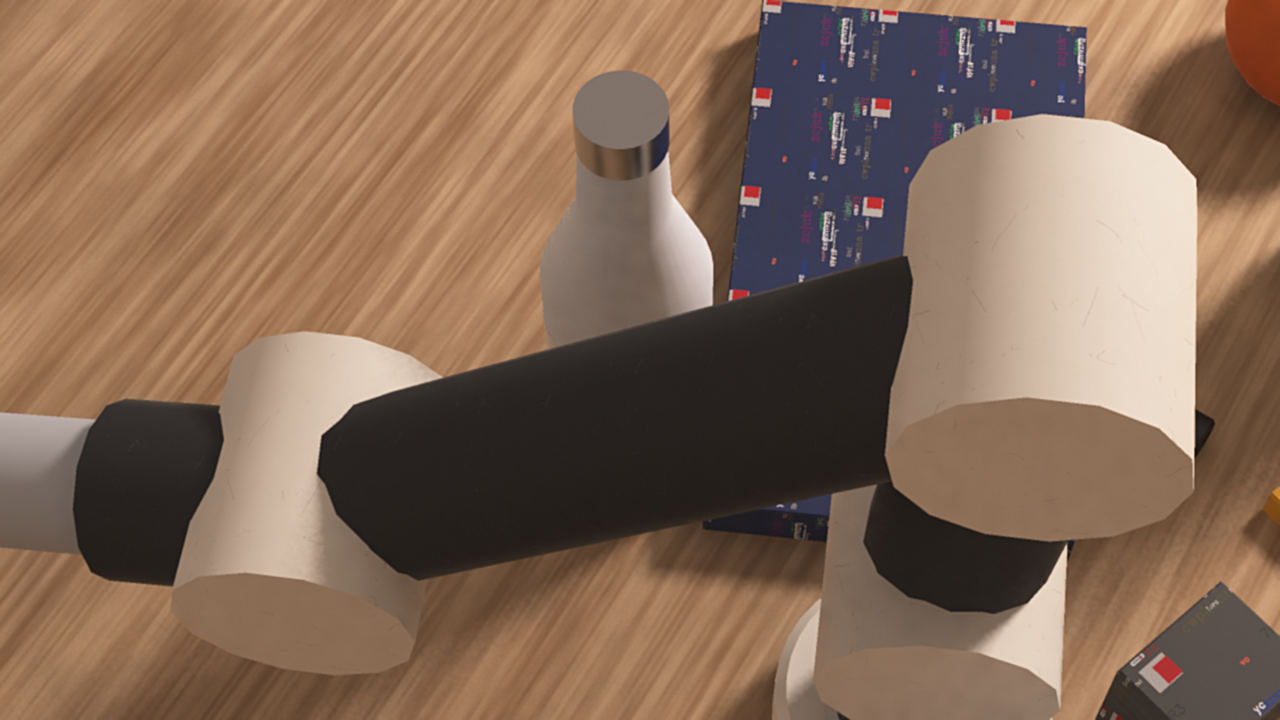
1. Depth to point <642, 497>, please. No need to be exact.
610 mm.
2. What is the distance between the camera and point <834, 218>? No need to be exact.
910 mm.
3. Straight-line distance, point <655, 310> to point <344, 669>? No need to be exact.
156 mm.
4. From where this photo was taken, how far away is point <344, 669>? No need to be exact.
702 mm.
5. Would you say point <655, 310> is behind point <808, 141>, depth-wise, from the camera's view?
No.
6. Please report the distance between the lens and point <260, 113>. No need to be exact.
968 mm.
